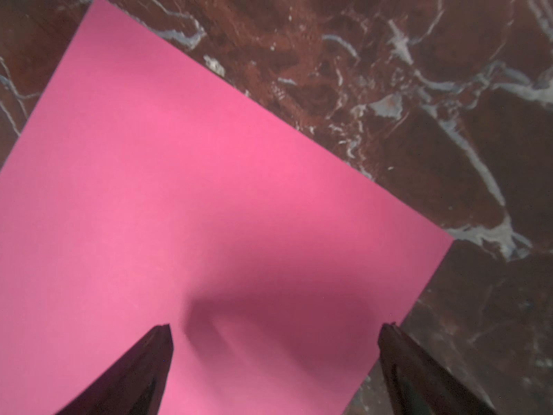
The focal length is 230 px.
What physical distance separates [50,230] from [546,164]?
226 mm

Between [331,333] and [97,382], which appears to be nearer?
[97,382]

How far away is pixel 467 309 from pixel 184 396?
135 millimetres

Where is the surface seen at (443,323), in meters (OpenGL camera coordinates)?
(0.075, -0.048, -0.106)

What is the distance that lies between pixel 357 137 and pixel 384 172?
19 mm

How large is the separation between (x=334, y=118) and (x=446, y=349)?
0.356 ft

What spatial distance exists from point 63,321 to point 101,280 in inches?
1.05

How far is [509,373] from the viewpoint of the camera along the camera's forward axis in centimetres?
10.6

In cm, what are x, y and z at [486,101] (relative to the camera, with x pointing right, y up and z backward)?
(9.1, 4.3, -10.2)

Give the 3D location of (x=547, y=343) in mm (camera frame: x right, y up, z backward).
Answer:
(119, -56, -105)

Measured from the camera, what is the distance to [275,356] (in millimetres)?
108

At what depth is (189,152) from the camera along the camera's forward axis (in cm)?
10.6

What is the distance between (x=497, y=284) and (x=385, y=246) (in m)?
0.051

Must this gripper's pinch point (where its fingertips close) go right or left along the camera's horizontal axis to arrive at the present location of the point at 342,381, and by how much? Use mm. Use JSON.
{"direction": "right", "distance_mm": 31}

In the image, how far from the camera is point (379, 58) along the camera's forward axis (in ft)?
0.335

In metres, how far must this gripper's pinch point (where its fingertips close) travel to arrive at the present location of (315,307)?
0.023

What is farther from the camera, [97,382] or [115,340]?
[115,340]

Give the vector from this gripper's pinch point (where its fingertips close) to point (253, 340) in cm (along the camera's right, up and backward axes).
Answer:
(-1.0, -0.8, -1.3)

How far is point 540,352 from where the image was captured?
0.345 feet

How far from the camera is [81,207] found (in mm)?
108

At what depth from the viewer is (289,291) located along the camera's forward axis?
4.22 inches

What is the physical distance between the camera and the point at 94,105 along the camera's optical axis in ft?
0.348

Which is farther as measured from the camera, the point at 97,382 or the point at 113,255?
the point at 113,255

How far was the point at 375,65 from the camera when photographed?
10.2 cm

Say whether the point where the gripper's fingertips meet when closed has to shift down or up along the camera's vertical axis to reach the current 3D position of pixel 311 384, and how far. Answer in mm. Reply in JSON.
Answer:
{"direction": "down", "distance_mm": 27}
